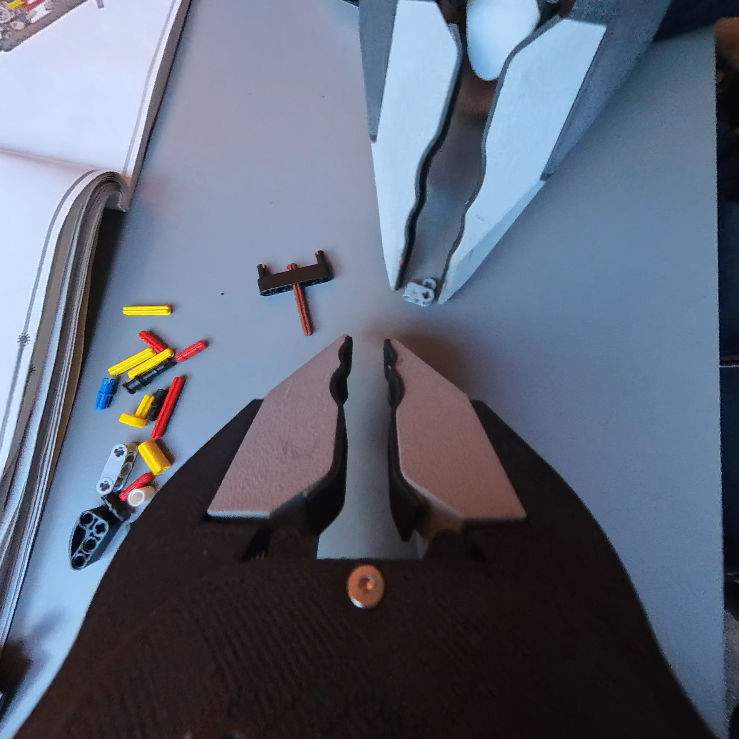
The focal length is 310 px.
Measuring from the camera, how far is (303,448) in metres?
0.08

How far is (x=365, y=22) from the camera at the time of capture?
110mm

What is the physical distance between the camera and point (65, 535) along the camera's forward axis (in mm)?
148

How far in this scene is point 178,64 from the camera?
19.1 centimetres

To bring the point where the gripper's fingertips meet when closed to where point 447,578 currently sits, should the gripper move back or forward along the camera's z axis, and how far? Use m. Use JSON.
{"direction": "back", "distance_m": 0.102}

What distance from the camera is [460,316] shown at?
16.7 cm

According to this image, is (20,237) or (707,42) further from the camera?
(707,42)

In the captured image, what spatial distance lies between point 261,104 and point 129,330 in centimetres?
15.4

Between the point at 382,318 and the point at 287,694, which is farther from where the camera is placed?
the point at 382,318

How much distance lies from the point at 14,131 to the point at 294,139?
0.16 m

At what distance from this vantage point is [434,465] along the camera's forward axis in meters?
0.07

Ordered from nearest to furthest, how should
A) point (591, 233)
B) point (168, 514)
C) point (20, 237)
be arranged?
point (168, 514) → point (20, 237) → point (591, 233)

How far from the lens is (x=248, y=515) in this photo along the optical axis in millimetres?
64

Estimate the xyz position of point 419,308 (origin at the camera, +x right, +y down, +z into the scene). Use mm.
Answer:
(27, -33, 168)

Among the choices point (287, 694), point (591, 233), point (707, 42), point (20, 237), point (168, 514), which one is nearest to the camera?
point (287, 694)

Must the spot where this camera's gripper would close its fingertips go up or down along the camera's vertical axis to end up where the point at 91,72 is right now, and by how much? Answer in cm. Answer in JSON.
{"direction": "up", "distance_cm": 16.2}

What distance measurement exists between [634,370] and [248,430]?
0.621 feet

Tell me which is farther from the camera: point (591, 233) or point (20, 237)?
point (591, 233)

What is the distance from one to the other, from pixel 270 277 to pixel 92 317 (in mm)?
98

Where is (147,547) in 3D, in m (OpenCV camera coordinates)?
(-0.042, 0.034, 0.058)

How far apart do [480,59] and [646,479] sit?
20.4 cm

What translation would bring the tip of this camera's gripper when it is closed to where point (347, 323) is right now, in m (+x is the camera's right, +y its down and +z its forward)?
(-0.012, -0.010, 0.014)

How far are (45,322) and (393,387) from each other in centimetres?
16.5

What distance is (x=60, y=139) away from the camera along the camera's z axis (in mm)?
177

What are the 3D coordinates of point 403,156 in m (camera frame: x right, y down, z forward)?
(0.014, -0.087, 0.126)

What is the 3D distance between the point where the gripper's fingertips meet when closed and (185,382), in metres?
0.10

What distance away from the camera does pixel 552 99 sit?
105 millimetres
